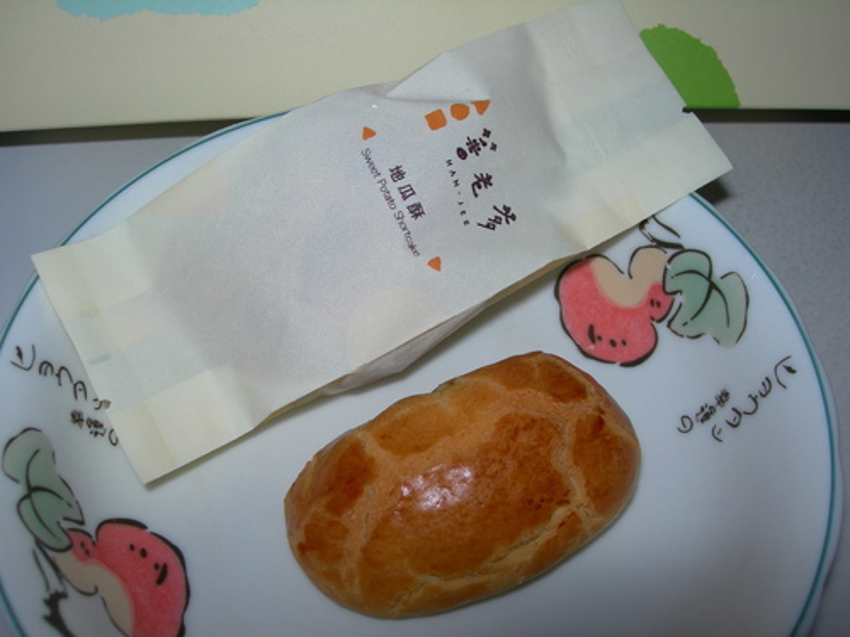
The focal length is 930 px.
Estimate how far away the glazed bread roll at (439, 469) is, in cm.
22.1
